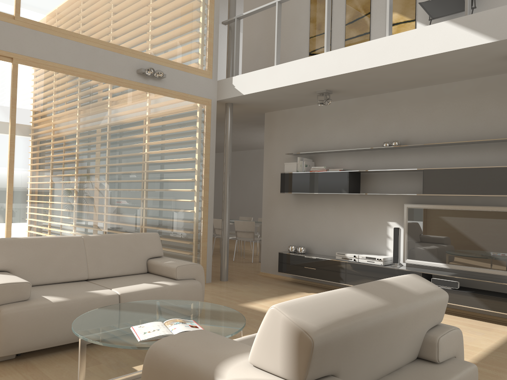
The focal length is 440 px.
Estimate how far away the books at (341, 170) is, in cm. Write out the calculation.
Edge pixels: (328, 170), (352, 169)
Actual size ≈ 32.9 cm
Apparent size = √((352 − 328)² + (170 − 169)²) = 24 px
Depth = focal length × actual size ÷ apparent size = 440 × 32.9 ÷ 24 = 603.2 cm
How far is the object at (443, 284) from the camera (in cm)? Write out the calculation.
Edge pixels: (431, 281), (459, 285)
Actual size ≈ 32.1 cm
Apparent size = √((459 − 431)² + (285 − 281)²) = 28 px
Depth = focal length × actual size ÷ apparent size = 440 × 32.1 ÷ 28 = 504.4 cm
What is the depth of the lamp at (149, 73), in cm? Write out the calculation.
Edge pixels: (137, 69), (165, 75)
Actual size ≈ 37.2 cm
Apparent size = √((165 − 137)² + (75 − 69)²) = 29 px
Depth = focal length × actual size ÷ apparent size = 440 × 37.2 ÷ 29 = 564.4 cm
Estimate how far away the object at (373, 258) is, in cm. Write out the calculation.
Edge pixels: (358, 256), (392, 259)
Actual size ≈ 44.0 cm
Apparent size = √((392 − 358)² + (259 − 256)²) = 34 px
Depth = focal length × actual size ÷ apparent size = 440 × 44.0 ÷ 34 = 569.4 cm
